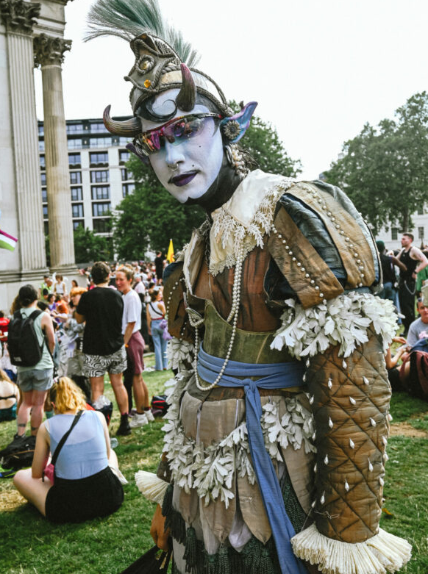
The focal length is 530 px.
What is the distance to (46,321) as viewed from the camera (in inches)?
270

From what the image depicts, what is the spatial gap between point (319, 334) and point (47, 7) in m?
23.0

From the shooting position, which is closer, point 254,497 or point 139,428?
point 254,497

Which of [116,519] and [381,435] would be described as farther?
[116,519]

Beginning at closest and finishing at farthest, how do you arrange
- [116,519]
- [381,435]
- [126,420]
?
[381,435]
[116,519]
[126,420]

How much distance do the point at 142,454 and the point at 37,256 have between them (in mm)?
11809

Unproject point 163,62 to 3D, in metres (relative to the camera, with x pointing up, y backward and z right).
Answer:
(0.75, -1.81, -0.17)

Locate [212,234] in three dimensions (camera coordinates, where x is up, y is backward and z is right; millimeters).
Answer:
(178, -1840, -4)

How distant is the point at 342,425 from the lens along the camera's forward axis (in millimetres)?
1454

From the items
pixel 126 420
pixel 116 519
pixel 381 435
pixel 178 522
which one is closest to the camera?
pixel 381 435

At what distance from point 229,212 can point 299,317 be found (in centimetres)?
48

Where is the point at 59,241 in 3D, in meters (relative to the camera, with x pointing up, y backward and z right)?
(1.83, -21.53, -6.25)

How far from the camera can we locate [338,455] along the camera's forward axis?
1.46m

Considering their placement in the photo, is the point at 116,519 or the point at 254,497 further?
the point at 116,519

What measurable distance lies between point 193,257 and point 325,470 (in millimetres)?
896

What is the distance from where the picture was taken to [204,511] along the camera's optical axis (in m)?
1.64

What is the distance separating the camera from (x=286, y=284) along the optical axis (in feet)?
5.31

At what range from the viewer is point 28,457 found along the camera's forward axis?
6.38 meters

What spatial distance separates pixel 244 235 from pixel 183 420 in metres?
0.67

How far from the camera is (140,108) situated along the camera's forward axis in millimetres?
1814

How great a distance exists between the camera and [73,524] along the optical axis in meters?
4.77

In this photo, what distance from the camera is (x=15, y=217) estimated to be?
1638 centimetres

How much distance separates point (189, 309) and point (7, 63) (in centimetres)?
1692
